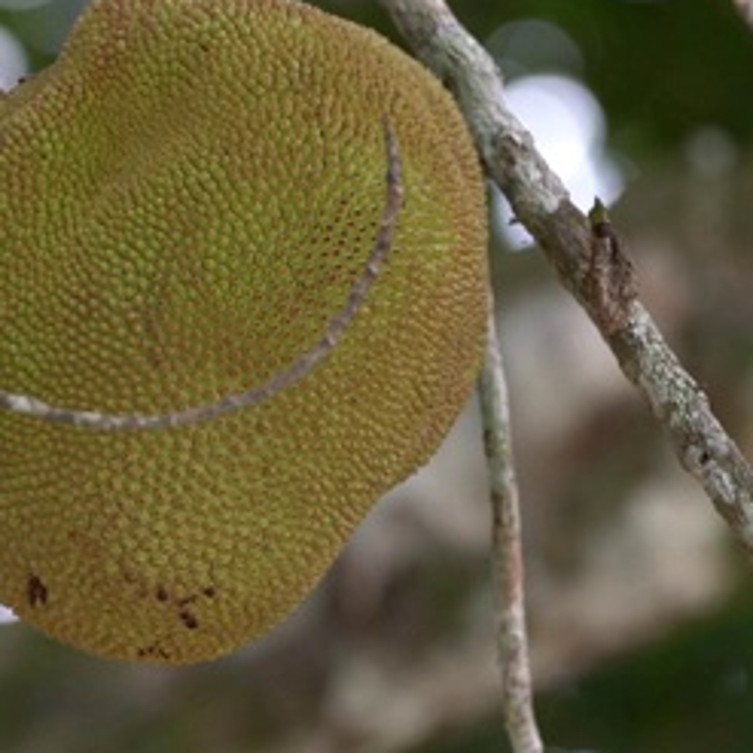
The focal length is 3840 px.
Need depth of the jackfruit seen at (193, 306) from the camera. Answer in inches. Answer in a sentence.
The estimated depth of the jackfruit seen at (193, 306) from the camera is 78.6 in.
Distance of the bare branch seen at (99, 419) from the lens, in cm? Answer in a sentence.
The bare branch seen at (99, 419) is at a depth of 179.0 cm.
